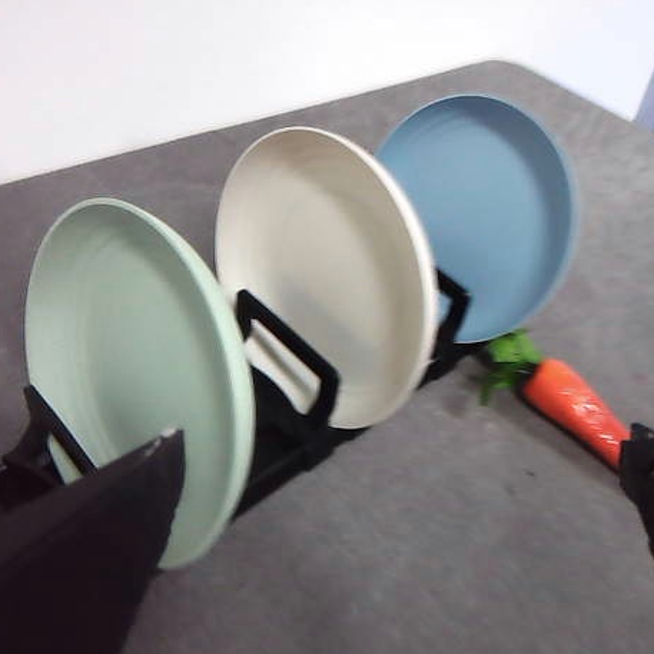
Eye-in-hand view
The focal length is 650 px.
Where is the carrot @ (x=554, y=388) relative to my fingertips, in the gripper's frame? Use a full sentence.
In the gripper frame, the offset from the fingertips to the carrot @ (x=554, y=388) is 4.5 inches to the right, 6.3 inches down and 13.5 inches forward.
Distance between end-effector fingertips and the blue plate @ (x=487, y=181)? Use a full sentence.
The distance separating the blue plate from the fingertips is 17.1 inches.
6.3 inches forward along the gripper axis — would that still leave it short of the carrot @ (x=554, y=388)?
yes
